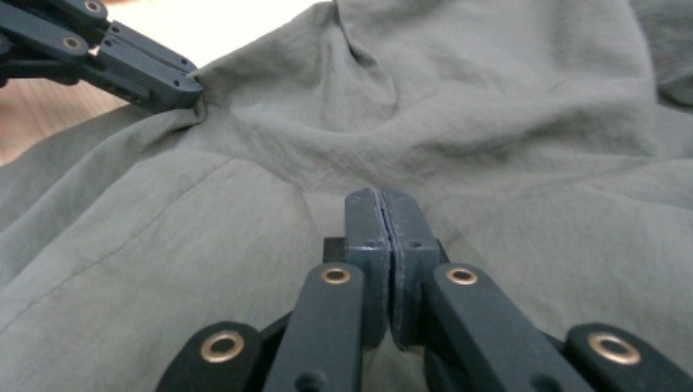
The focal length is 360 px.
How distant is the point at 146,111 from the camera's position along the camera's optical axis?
17.7cm

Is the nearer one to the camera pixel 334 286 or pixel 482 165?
pixel 334 286

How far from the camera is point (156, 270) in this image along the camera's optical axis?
0.392ft

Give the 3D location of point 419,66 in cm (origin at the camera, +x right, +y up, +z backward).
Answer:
(3.8, 6.6, -18.2)

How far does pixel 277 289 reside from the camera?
11.2 cm

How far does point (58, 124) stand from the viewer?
179 mm

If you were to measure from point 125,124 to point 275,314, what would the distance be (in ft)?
0.441

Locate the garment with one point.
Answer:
[491, 123]

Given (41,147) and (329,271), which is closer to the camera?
(329,271)

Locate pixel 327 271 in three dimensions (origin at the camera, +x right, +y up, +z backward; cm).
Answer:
(-0.4, -1.5, -7.2)

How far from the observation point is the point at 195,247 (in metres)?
0.128

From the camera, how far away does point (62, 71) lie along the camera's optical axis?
138 mm

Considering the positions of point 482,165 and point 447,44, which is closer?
point 482,165

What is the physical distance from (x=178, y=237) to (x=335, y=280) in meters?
0.086

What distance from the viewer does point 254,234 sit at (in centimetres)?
13.1

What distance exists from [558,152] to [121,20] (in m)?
0.253

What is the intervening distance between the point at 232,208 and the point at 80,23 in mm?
99

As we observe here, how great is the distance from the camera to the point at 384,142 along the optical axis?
14.7 centimetres
